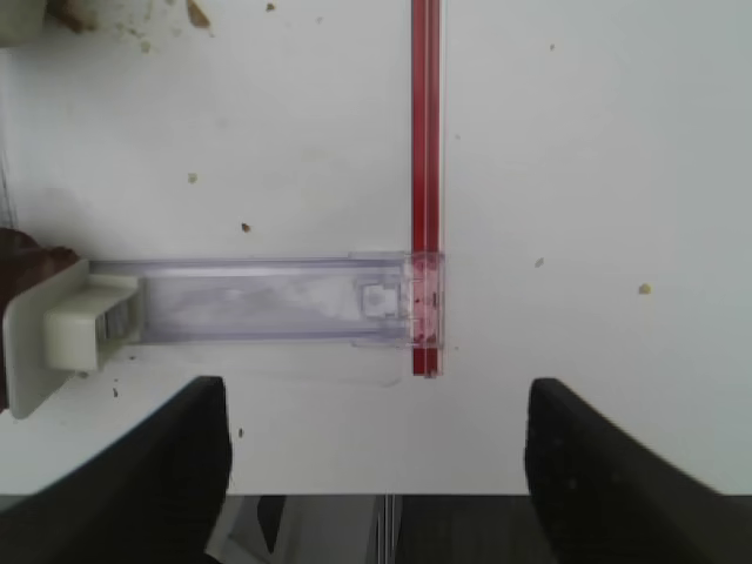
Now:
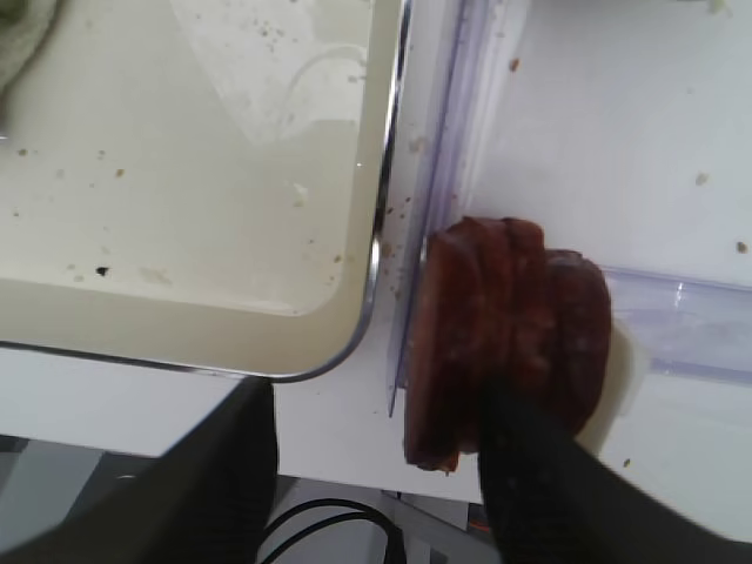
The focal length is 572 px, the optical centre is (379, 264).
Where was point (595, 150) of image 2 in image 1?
[98, 168]
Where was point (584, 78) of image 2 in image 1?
[67, 114]
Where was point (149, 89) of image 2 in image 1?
out of view
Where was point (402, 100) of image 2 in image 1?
out of view
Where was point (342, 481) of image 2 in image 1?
[9, 490]
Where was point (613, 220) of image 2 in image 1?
[136, 221]
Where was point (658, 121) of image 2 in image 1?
[136, 138]
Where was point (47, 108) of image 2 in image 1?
out of view
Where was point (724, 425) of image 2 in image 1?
[303, 383]
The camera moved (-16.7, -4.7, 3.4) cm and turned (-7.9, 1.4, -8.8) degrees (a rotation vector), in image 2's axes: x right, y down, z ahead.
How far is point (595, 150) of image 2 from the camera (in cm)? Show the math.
Same point in image 1: (98, 168)
Lens distortion: small
Corrected for the turn = (98, 168) rotated by (7.9, -1.4, 8.8) degrees = (94, 37)
Shift in x = 94 - 595 = -501 px
Pixels from centre = 94 - 379 = -285 px
Depth = (focal length * move right - pixels from centre * move ahead) / shift = (572 * (-16.7) - (-285) * 3.4) / (-501) = (-9552.4 - (-969)) / (-501) = -8583.4 / (-501) = 17.1 cm
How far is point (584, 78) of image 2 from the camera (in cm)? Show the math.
Same point in image 1: (67, 114)
Lens distortion: small
Corrected for the turn = (67, 114) rotated by (7.9, -1.4, 8.8) degrees = (66, -28)
Shift in x = 66 - 584 = -518 px
Pixels from centre = 66 - 379 = -313 px
Depth = (focal length * move right - pixels from centre * move ahead) / shift = (572 * (-16.7) - (-313) * 3.4) / (-518) = (-9552.4 - (-1064.2)) / (-518) = -8488.2 / (-518) = 16.4 cm
